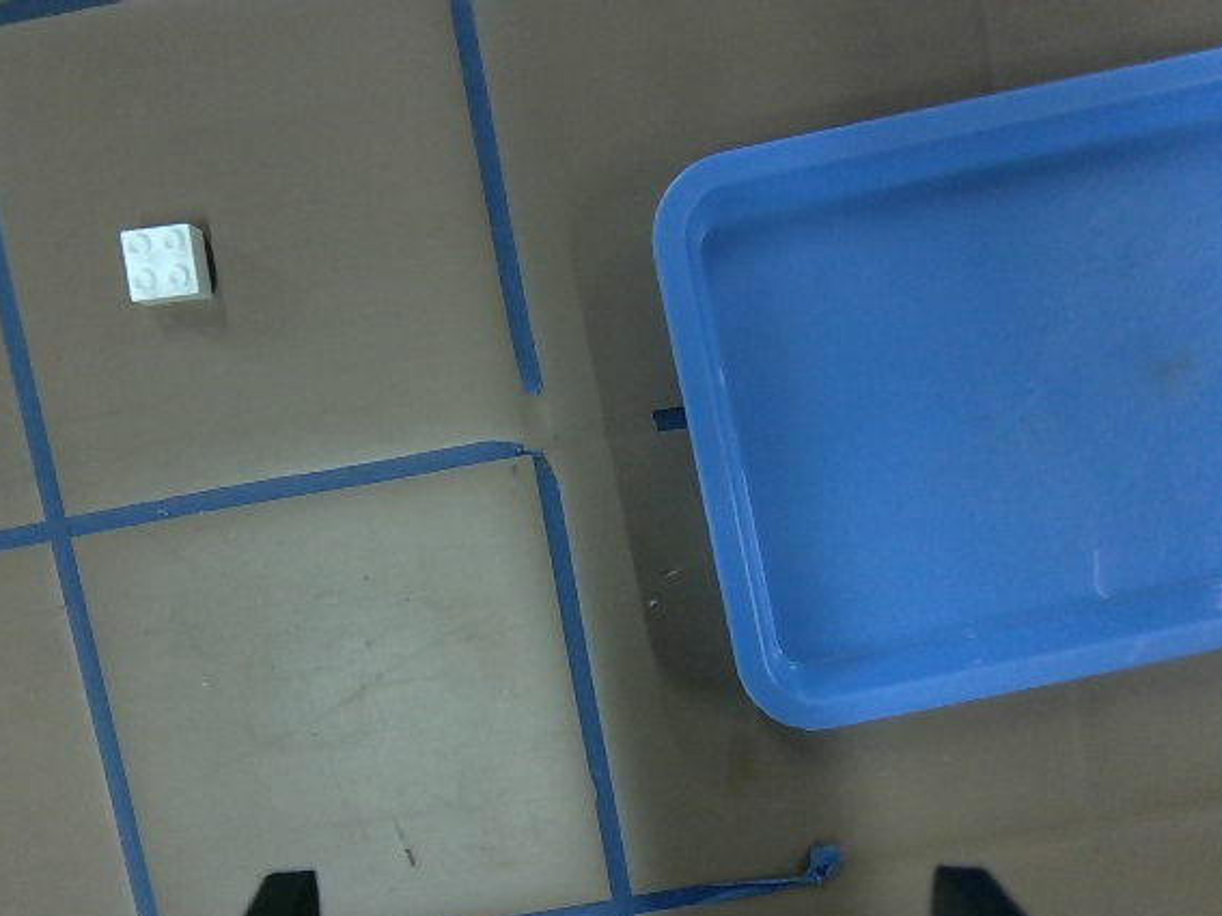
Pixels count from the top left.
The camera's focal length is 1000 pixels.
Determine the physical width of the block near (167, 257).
0.035 m.
